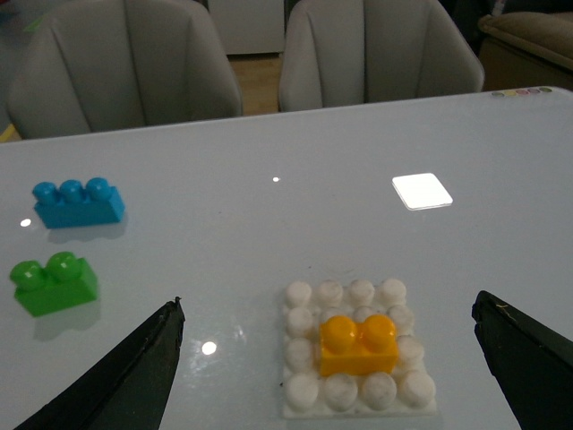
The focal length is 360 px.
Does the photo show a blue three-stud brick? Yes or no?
yes
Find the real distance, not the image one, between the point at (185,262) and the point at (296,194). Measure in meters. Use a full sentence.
A straight line from the point at (185,262) to the point at (296,194) would be 0.187 metres long.
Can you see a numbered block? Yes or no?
no
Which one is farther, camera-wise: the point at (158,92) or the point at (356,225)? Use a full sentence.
Of the point at (158,92) and the point at (356,225), the camera is farther from the point at (158,92).
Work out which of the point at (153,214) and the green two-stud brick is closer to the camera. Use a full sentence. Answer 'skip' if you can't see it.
In the depth comparison of the point at (153,214) and the green two-stud brick, the closer one is the green two-stud brick.
